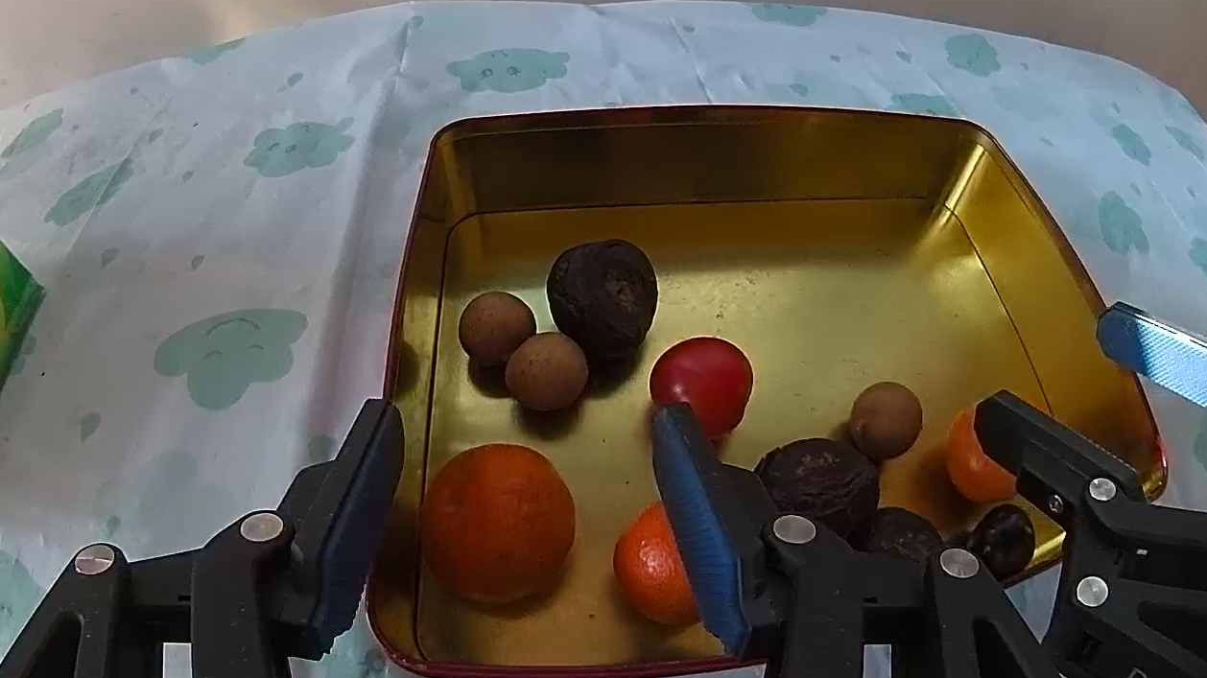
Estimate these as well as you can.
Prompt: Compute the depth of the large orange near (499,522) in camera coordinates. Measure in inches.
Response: 5.0 in.

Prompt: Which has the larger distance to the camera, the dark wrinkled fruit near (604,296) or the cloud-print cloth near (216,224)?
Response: I'd go with the cloud-print cloth.

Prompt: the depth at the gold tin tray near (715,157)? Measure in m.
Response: Around 0.222 m.

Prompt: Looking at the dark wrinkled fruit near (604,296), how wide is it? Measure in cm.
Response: Best guess: 3.8 cm.

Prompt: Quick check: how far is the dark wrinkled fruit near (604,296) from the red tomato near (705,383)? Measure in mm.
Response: Approximately 42 mm.

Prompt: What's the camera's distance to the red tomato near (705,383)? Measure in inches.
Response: I'd estimate 6.3 in.

